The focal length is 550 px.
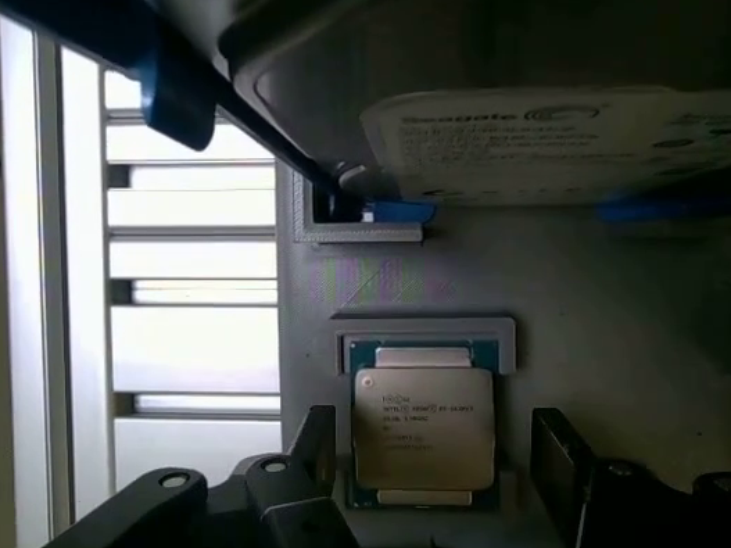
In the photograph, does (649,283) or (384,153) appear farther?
(649,283)

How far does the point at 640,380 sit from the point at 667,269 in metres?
0.036

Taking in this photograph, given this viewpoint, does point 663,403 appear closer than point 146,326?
Yes

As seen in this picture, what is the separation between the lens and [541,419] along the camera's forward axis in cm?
13.6

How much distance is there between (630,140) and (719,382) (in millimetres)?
132

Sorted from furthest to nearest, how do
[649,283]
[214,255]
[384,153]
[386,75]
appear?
[214,255] → [649,283] → [384,153] → [386,75]

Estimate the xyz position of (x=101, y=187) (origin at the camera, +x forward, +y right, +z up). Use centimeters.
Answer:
(18.8, -8.9, 2.9)

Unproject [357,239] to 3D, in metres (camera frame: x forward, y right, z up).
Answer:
(0.137, -0.002, 0.009)

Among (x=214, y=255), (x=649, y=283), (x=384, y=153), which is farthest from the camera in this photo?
(x=214, y=255)

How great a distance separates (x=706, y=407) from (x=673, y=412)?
1.0 centimetres

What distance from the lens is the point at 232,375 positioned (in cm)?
18.7

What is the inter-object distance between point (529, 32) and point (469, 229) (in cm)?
13.4

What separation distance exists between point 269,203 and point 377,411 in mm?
76

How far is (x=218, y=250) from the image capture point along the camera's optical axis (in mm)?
186

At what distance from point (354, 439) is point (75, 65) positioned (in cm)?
15.4

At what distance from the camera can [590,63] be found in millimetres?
43

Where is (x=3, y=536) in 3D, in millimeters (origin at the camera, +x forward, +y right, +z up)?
(1090, -701, -508)

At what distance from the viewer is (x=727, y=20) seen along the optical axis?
0.115ft

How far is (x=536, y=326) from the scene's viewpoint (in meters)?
0.169

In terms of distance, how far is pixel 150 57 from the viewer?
4.5 cm

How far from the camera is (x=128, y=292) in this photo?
0.192 meters

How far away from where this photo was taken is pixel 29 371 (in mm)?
190

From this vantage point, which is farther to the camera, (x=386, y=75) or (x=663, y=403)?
(x=663, y=403)
